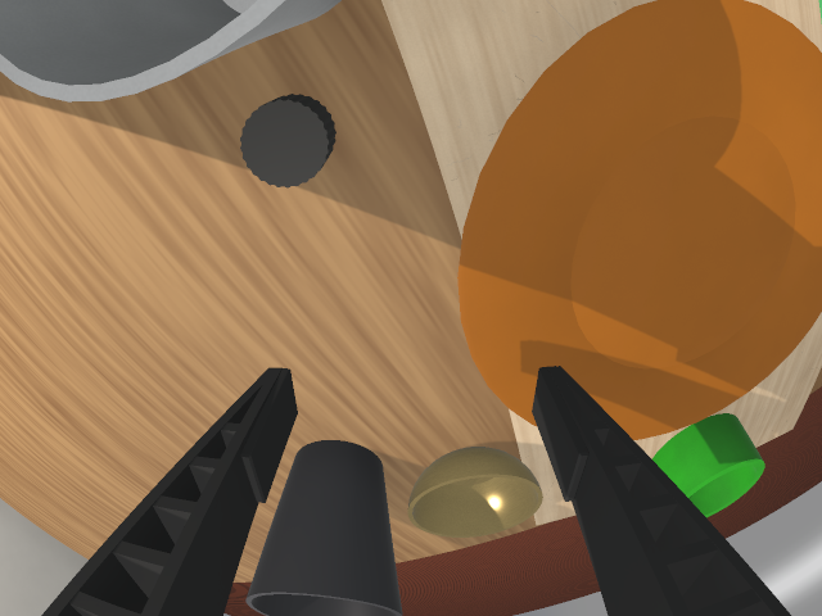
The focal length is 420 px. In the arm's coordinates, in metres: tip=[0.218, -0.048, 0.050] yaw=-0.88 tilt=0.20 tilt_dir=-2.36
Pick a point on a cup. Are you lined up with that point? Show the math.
Cup: at (329, 539)
Going straight down, the gripper lands at: (410, 252)
Gap right in the picture ≈ -0.045 m
Gap up in the picture ≈ -0.125 m
Picture right, in the arm's axes = (cos(yaw), sin(yaw)) = (cos(-0.88), sin(-0.88)) = (0.637, -0.771)
Picture up, in the arm's axes = (-sin(yaw), cos(yaw)) = (0.771, 0.637)
Move = gap right × picture right + gap up × picture up = -0.045 × (0.637, -0.771) + (-0.125) × (0.771, 0.637) = (-0.125, -0.045) m
New position = tip + move = (0.218, -0.048) + (-0.125, -0.045) = (0.093, -0.093) m
Length of the move = √((-0.125)² + (-0.045)²) = 0.133 m
Lined up (within 0.02 m)? 0.133 ≥ 0.02, so no
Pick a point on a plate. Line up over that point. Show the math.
Plate: at (653, 216)
Going straight down, the gripper lands at: (410, 252)
Gap right in the picture ≈ 0.112 m
Gap up in the picture ≈ 0.024 m
Picture right, in the arm's axes = (cos(yaw), sin(yaw)) = (cos(-0.88), sin(-0.88)) = (0.637, -0.771)
Picture up, in the arm's axes = (-sin(yaw), cos(yaw)) = (0.771, 0.637)
Move = gap right × picture right + gap up × picture up = 0.112 × (0.637, -0.771) + 0.024 × (0.771, 0.637) = (0.090, -0.071) m
New position = tip + move = (0.218, -0.048) + (0.090, -0.071) = (0.308, -0.119) m
Length of the move = √(0.090² + (-0.071)²) = 0.115 m
Lined up before moving (within 0.02 m)? 0.115 ≥ 0.02, so no
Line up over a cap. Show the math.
Cap: at (288, 140)
Going straight down, the gripper lands at: (410, 252)
Gap right in the picture ≈ -0.044 m
Gap up in the picture ≈ 0.057 m
Picture right, in the arm's axes = (cos(yaw), sin(yaw)) = (cos(-0.88), sin(-0.88)) = (0.637, -0.771)
Picture up, in the arm's axes = (-sin(yaw), cos(yaw)) = (0.771, 0.637)
Move = gap right × picture right + gap up × picture up = -0.044 × (0.637, -0.771) + 0.057 × (0.771, 0.637) = (0.016, 0.070) m
New position = tip + move = (0.218, -0.048) + (0.016, 0.070) = (0.234, 0.022) m
Length of the move = √(0.016² + 0.070²) = 0.072 m
Lined up before moving (within 0.02 m)? 0.072 ≥ 0.02, so no
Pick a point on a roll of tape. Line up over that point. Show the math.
Roll of tape: at (710, 460)
Going straight down, the gripper lands at: (410, 252)
Gap right in the picture ≈ 0.217 m
Gap up in the picture ≈ -0.143 m
Picture right, in the arm's axes = (cos(yaw), sin(yaw)) = (cos(-0.88), sin(-0.88)) = (0.637, -0.771)
Picture up, in the arm's axes = (-sin(yaw), cos(yaw)) = (0.771, 0.637)
Move = gap right × picture right + gap up × picture up = 0.217 × (0.637, -0.771) + (-0.143) × (0.771, 0.637) = (0.028, -0.258) m
New position = tip + move = (0.218, -0.048) + (0.028, -0.258) = (0.246, -0.306) m
Length of the move = √(0.028² + (-0.258)²) = 0.260 m
Lined up before moving (within 0.02 m)? 0.260 ≥ 0.02, so no
